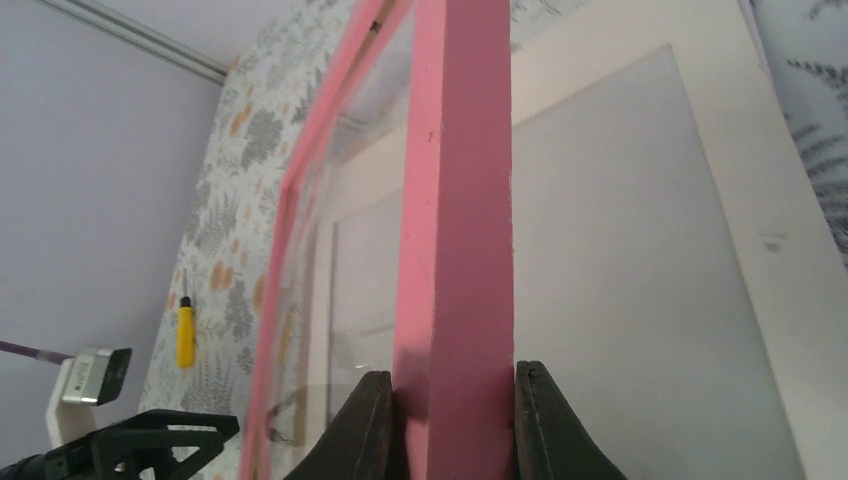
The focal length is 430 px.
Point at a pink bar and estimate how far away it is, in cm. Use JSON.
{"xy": [451, 372], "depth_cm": 8.3}
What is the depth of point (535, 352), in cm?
20.5
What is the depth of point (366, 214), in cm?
32.1
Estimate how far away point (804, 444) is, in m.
0.132
